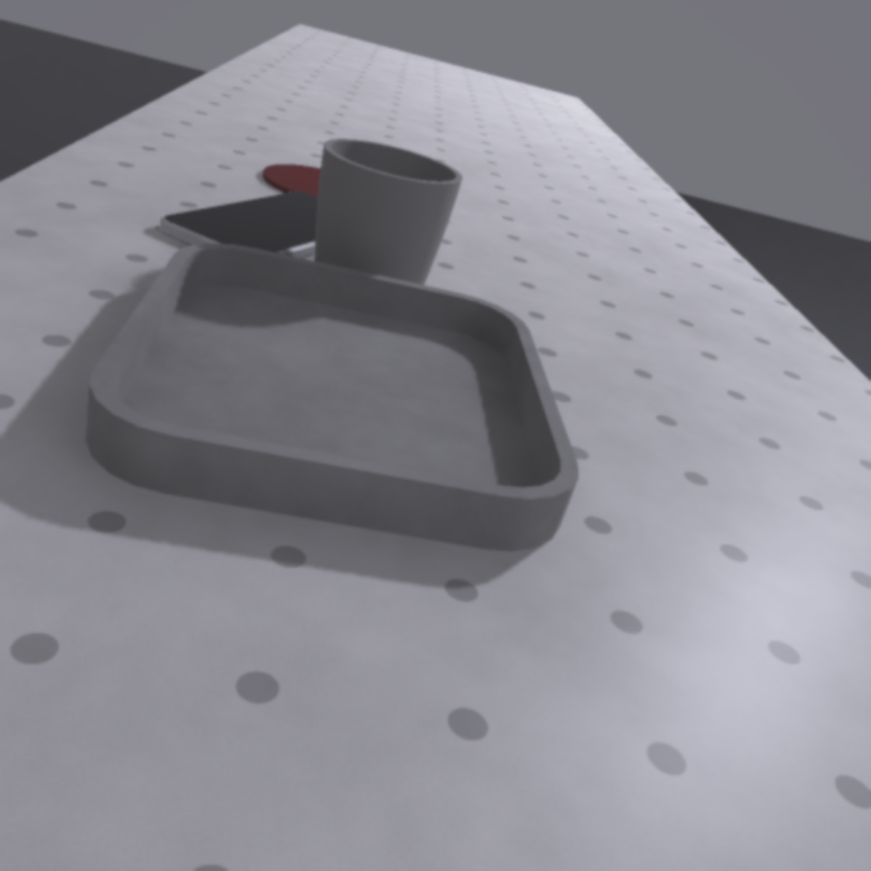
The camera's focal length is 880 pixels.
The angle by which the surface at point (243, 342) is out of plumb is 90 deg.
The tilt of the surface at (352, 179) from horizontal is 87 deg.
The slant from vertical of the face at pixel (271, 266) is 0 deg.
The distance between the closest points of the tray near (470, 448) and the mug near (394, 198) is 1.4 cm.
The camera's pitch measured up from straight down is 62 deg.
